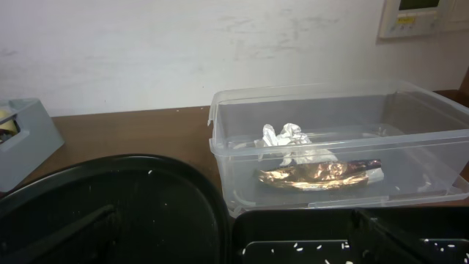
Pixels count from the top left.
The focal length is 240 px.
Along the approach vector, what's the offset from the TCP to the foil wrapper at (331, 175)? 19.9 centimeters
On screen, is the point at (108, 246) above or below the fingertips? Below
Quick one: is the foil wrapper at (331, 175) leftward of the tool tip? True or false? False
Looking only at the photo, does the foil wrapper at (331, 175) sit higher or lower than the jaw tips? Higher
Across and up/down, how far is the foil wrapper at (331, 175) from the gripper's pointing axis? 13.4 centimeters right; 11.9 centimeters down
